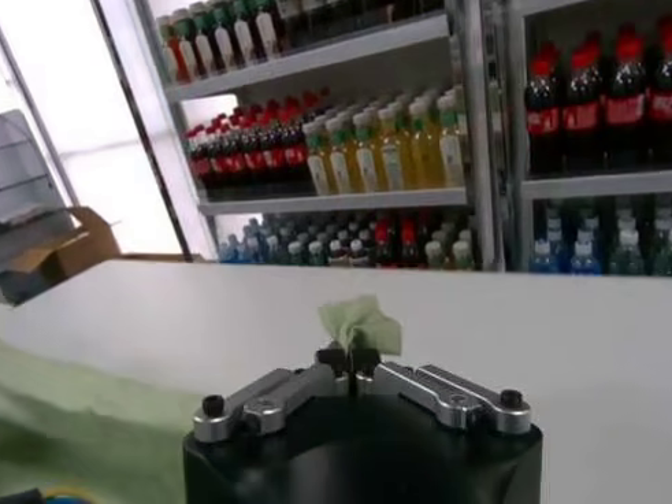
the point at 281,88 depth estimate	152 centimeters
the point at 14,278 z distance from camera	249 centimeters
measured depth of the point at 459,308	46 centimeters
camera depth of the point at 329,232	142 centimeters
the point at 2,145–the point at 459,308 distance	344 centimeters
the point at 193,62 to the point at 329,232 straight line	63 centimeters
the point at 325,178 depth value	121 centimeters
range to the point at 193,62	131 centimeters
